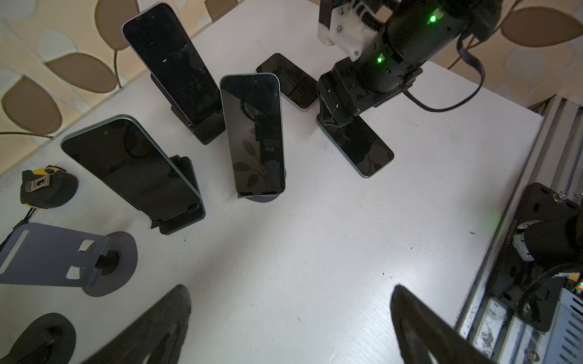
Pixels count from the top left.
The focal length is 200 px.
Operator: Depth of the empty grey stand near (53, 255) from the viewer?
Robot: 23.2 cm
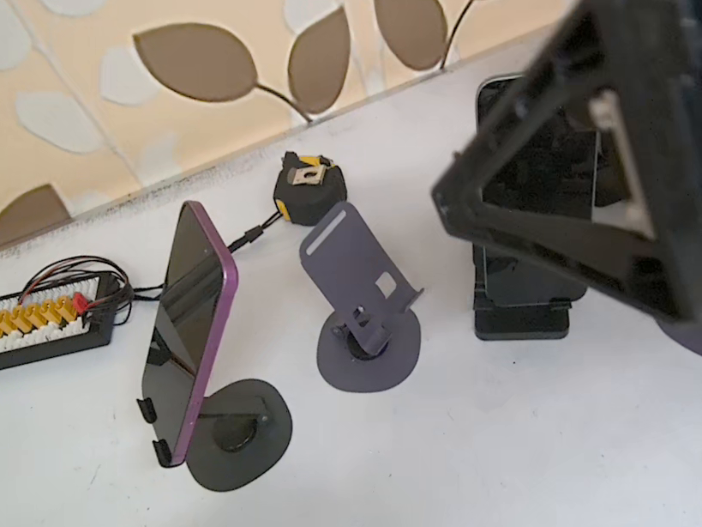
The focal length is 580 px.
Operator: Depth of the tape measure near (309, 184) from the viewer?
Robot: 53.4 cm
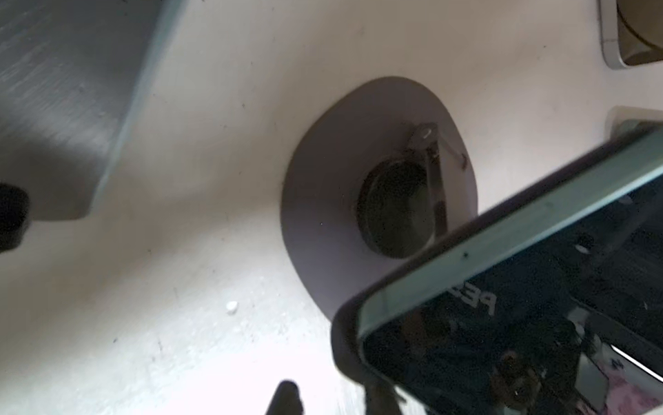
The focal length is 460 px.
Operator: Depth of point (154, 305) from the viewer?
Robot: 13.0 cm
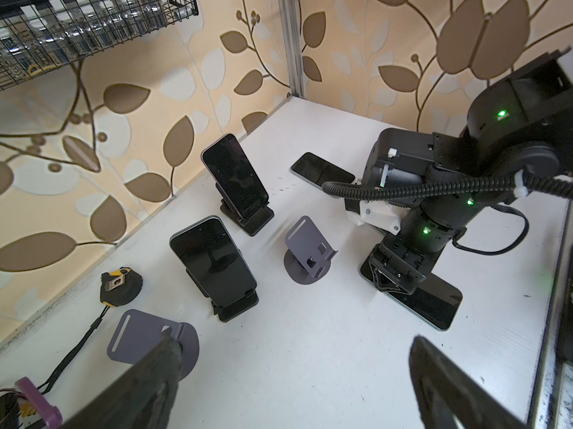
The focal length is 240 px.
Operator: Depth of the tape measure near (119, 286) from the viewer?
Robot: 44.5 cm
